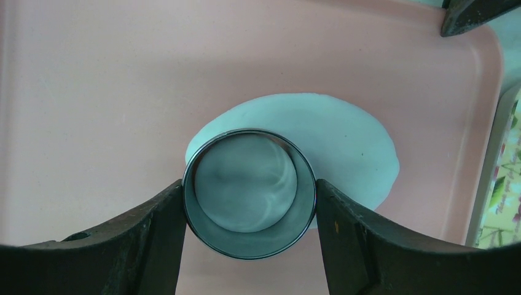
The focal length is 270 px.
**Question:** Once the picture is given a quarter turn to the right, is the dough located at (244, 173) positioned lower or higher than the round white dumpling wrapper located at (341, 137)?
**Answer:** Higher.

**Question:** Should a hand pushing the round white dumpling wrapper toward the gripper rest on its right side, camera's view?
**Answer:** Yes.

